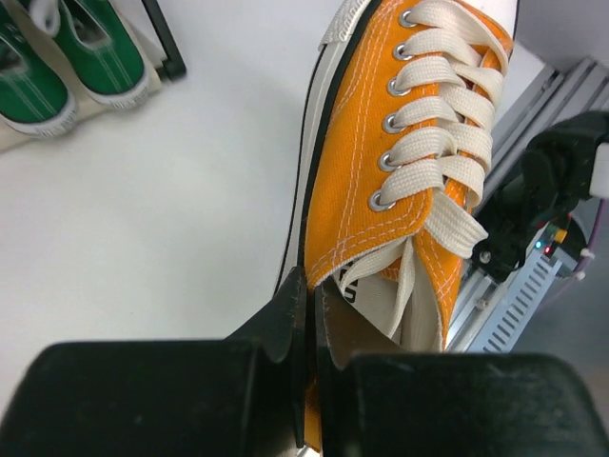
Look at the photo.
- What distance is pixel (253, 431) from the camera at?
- Around 0.040 metres.
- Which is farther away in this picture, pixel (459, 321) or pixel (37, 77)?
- Pixel (459, 321).
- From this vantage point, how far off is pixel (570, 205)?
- Around 0.379 metres.
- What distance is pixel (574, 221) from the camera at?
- Around 0.470 metres.
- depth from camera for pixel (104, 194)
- Around 0.397 metres.
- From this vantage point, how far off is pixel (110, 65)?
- Around 0.347 metres.
